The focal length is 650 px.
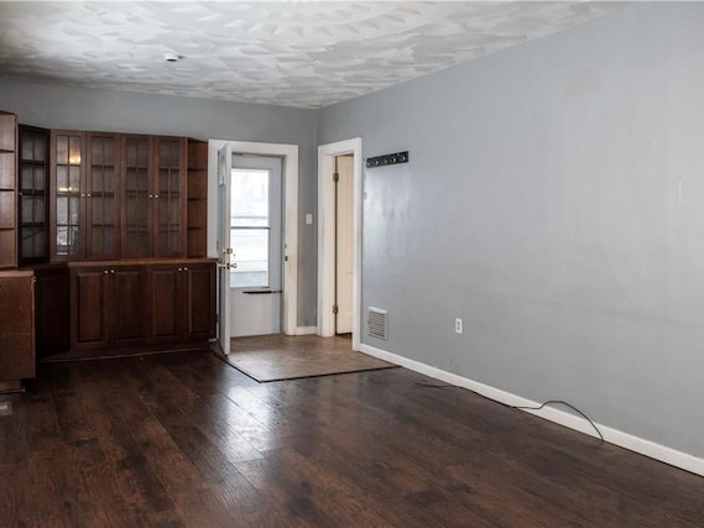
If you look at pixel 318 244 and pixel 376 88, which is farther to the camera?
pixel 318 244

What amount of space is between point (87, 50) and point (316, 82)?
6.16ft

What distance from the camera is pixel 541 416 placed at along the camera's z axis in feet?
14.0

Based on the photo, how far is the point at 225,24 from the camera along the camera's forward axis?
4073 mm

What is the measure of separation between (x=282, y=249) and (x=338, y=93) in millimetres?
1922

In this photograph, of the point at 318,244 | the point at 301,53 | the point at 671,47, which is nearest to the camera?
the point at 671,47

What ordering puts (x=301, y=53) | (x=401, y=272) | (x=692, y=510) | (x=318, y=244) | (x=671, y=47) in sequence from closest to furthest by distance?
(x=692, y=510), (x=671, y=47), (x=301, y=53), (x=401, y=272), (x=318, y=244)

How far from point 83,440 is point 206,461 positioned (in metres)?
0.83

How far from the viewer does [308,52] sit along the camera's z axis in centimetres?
471

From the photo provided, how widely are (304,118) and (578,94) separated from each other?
12.2 feet

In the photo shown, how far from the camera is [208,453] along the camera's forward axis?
11.6 feet

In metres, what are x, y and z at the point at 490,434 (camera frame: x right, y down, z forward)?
(0.83, 1.02, 3.89)

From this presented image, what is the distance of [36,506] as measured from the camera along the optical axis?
288 centimetres

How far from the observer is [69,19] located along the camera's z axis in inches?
159

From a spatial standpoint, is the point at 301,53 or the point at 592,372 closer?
the point at 592,372

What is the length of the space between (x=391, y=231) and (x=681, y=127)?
2.84 meters

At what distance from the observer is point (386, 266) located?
234 inches

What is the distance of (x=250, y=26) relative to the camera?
412 cm

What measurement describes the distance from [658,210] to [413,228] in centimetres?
233

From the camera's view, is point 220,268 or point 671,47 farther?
point 220,268

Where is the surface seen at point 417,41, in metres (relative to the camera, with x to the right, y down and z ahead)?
(0.44, -1.49, 4.37)

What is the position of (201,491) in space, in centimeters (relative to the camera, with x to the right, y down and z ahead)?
(-70, 106, 303)

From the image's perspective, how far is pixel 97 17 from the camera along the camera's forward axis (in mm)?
4012
